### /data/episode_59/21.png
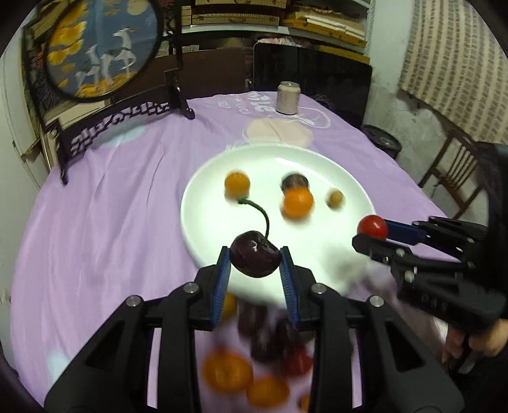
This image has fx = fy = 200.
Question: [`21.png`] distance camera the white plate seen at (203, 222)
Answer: 232 mm

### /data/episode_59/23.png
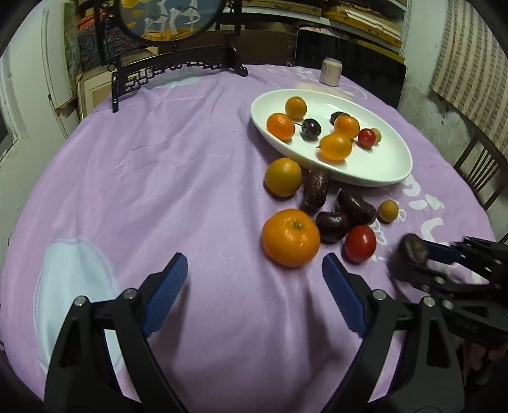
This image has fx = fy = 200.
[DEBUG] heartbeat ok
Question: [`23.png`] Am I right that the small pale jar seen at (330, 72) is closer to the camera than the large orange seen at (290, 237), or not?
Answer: No

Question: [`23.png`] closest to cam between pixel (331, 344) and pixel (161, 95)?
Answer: Pixel (331, 344)

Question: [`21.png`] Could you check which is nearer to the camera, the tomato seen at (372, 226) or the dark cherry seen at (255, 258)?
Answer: The dark cherry

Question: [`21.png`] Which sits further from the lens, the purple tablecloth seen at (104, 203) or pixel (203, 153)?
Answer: Pixel (203, 153)

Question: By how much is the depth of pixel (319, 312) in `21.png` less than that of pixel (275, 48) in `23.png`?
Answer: 882 mm

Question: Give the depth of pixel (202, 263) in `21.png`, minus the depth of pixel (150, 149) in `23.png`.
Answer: -51 mm

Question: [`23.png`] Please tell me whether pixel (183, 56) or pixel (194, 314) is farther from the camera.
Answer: Pixel (183, 56)

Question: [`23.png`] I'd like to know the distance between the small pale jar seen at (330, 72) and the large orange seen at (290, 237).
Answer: 585 mm

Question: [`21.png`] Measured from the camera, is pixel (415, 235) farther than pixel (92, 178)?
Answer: No

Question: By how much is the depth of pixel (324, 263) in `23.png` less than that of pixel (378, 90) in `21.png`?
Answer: 1072 mm

